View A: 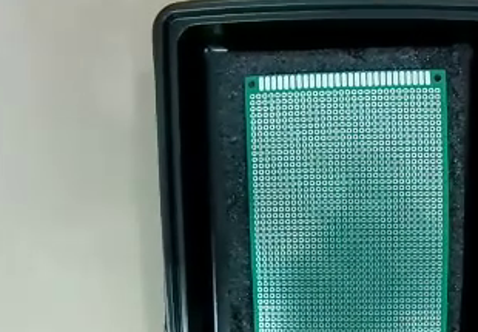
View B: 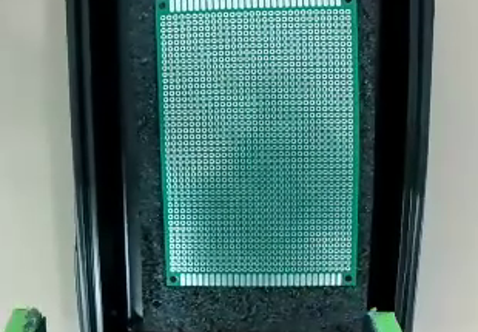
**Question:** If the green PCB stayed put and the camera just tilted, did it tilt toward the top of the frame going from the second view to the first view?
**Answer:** yes

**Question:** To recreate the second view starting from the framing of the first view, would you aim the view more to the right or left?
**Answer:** right

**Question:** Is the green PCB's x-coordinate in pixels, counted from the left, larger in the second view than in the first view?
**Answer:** no

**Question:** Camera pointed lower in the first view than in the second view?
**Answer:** no

